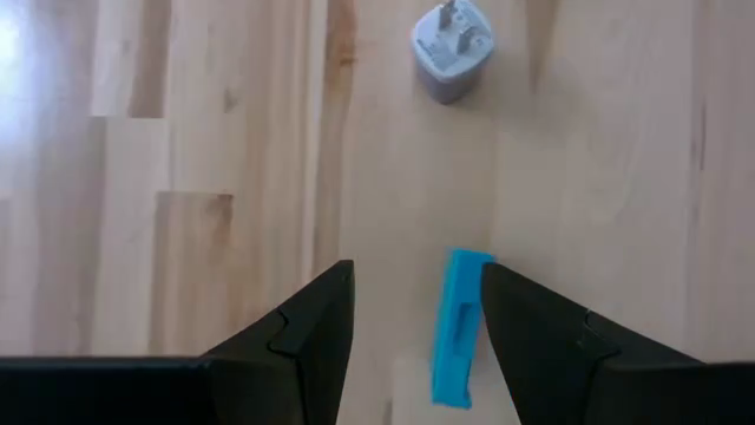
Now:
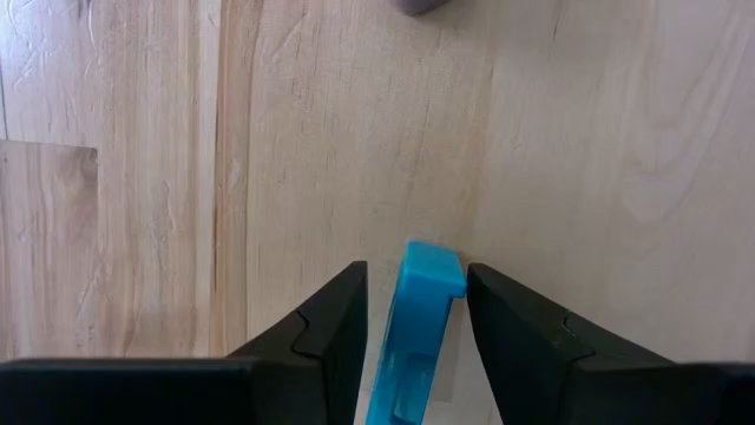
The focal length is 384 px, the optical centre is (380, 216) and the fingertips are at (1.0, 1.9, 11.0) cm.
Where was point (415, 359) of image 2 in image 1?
[464, 308]
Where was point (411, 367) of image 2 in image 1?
[462, 314]
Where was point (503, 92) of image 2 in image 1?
[504, 149]
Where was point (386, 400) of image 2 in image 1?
[449, 329]
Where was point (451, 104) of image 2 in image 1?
[471, 157]
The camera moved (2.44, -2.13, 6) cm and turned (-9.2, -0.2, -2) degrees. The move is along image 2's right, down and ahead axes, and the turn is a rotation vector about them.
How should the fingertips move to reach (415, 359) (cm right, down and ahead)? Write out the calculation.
Match in image 1: (464, 308)
Lens distortion: small
Corrected for the turn = (464, 308) rotated by (9.2, 0.2, 2) degrees = (461, 248)
Shift in y = 248 - 359 = -111 px
Pixels from centre = 248 - 216 = 32 px
Depth = (focal length · move down - pixels from centre · move ahead) / shift = (384 · (-2.13) - 32 · 6) / (-111) = (-817.92 - 192) / (-111) = -1009.92 / (-111) = 9.1 cm
Right of the camera = (x - centre x) · depth / focal length = (415 - 380) · 9.1 / 384 = 0.8 cm
Down from the camera = (y - centre y) · depth / focal length = (359 - 216) · 9.1 / 384 = 3.4 cm
From the fingertips = (right, down, depth) - fingertips = (0.8, 3.4, 9.1) - (1.0, 1.9, 11.0) = (-0.2, 1.5, -1.9) cm
Is that point where the fingertips would close? yes
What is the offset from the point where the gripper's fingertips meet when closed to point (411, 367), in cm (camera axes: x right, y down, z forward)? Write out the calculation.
Match in image 1: (462, 314)
Lens distortion: small
Corrected for the turn = (462, 314) rotated by (9.2, 0.2, 2) degrees = (459, 253)
Shift in y = 253 - 367 = -114 px
Pixels from centre = 253 - 216 = 37 px
Depth = (focal length · move down - pixels from centre · move ahead) / shift = (384 · (-2.13) - 37 · 6) / (-114) = (-817.92 - 222) / (-114) = -1039.92 / (-114) = 9.1 cm
Right of the camera = (x - centre x) · depth / focal length = (411 - 380) · 9.1 / 384 = 0.7 cm
Down from the camera = (y - centre y) · depth / focal length = (367 - 216) · 9.1 / 384 = 3.6 cm
From the fingertips = (right, down, depth) - fingertips = (0.7, 3.6, 9.1) - (1.0, 1.9, 11.0) = (-0.3, 1.7, -1.9) cm
Is that point where the fingertips would close? yes
